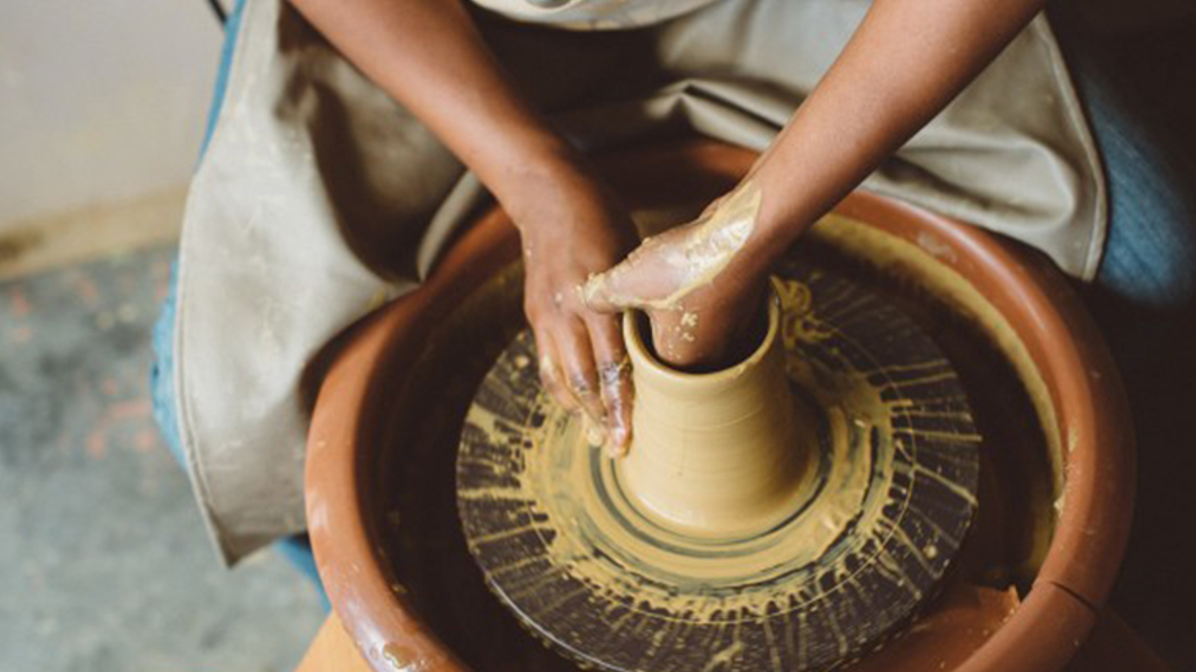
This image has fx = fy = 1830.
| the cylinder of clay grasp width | 9.6cm |
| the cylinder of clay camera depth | 92.7cm |
